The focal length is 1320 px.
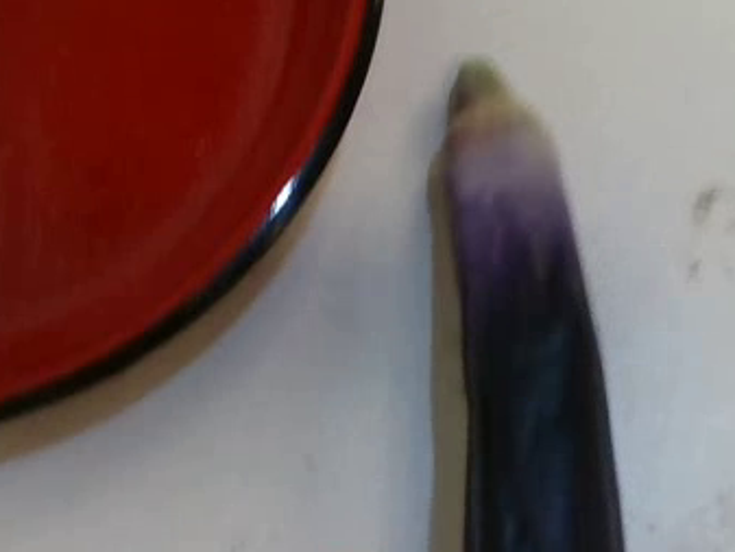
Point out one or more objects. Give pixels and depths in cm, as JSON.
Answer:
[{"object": "red plate", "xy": [53, 129], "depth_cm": 35.0}, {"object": "eggplant", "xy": [537, 478], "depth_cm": 29.4}]

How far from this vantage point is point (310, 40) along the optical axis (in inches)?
13.30

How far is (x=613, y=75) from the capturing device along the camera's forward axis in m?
0.355

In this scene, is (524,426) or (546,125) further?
(546,125)

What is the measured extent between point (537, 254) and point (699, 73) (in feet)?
0.258

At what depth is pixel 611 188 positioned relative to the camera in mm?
347

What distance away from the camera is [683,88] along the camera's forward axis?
0.353m

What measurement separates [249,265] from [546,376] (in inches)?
2.95

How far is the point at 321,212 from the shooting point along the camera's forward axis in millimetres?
349

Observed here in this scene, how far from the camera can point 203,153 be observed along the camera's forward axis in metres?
0.346

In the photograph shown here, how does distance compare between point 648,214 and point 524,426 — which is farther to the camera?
point 648,214

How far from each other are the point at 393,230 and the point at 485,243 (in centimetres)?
3.7

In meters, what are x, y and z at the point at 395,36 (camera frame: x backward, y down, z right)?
(-0.361, -0.065, 0.008)

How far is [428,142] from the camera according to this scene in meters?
0.353

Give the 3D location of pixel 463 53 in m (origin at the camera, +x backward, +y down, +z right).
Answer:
(-0.359, -0.060, 0.026)

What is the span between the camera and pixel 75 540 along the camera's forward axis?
1.079ft

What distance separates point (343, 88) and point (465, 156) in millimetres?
35

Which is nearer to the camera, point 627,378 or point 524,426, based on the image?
point 524,426
